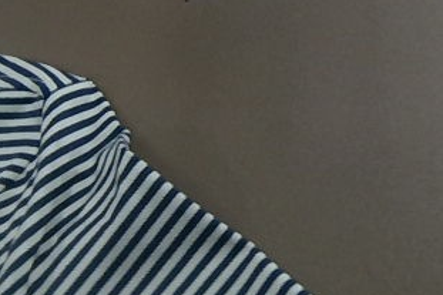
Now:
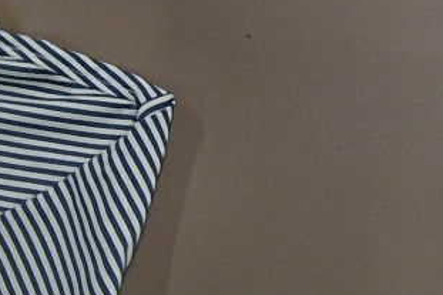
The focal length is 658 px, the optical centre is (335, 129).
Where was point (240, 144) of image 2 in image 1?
[182, 131]
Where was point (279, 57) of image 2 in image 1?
[227, 18]
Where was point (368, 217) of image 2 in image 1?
[365, 203]
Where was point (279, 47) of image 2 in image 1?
[227, 6]
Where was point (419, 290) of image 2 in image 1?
out of view
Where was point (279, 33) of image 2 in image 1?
out of view
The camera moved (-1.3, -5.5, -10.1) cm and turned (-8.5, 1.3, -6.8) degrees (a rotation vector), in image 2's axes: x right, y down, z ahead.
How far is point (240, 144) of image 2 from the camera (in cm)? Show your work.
In image 1: (182, 131)
Lens distortion: small
Corrected for the turn = (182, 131) rotated by (8.5, -1.3, 6.8) degrees = (171, 13)
Shift in y = 13 − 144 = -131 px
Pixels from centre = 13 − 129 = -116 px
Depth = (focal length × move down − pixels from centre × move ahead) ÷ shift = (658 × (-5.5) − (-116) × (-10.1)) ÷ (-131) = (-3619 − 1171.6) ÷ (-131) = -4790.6 ÷ (-131) = 36.6 cm
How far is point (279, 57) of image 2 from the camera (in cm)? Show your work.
In image 1: (227, 18)
Lens distortion: small
Corrected for the turn = (227, 18) rotated by (8.5, -1.3, 6.8) degrees = (228, -100)
Shift in y = -100 − 57 = -157 px
Pixels from centre = -100 − 129 = -229 px
Depth = (focal length × move down − pixels from centre × move ahead) ÷ shift = (658 × (-5.5) − (-229) × (-10.1)) ÷ (-157) = (-3619 − 2312.9) ÷ (-157) = -5931.9 ÷ (-157) = 37.8 cm
